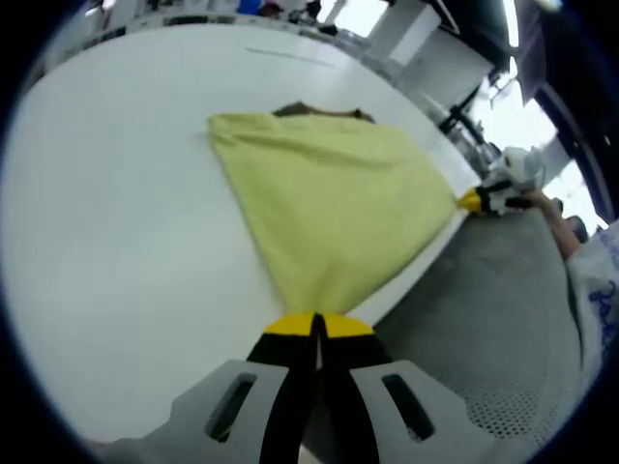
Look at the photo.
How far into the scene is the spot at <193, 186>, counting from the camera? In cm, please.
Its depth is about 13.2 cm.

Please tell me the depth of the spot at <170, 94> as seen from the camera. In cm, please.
I'd say 16.9 cm.

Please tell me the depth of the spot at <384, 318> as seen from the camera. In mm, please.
160 mm, roughly.

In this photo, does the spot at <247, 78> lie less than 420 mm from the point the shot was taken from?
Yes.

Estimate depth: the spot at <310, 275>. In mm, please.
133 mm.

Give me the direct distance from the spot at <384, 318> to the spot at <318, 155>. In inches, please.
Roughly 6.5 in.

